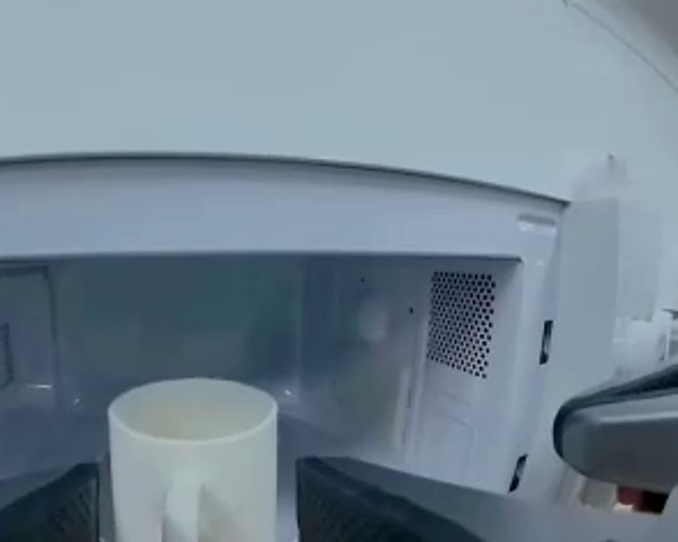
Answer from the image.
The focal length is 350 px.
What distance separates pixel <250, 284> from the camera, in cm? 35.7
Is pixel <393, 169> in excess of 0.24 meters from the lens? No.
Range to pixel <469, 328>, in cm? 20.7
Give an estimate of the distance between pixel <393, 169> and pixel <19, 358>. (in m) 0.323
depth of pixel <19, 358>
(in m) 0.210
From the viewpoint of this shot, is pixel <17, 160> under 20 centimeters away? Yes.
